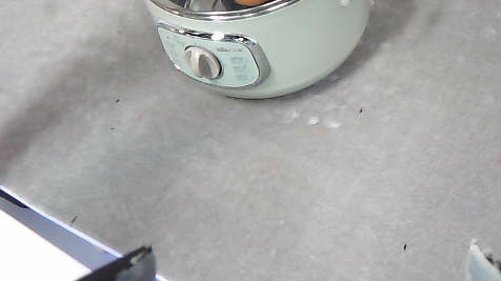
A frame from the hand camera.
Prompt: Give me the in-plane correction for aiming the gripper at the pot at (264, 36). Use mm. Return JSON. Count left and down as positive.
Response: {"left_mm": 51, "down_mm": -25}

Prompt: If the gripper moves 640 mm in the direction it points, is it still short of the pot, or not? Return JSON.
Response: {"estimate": false}

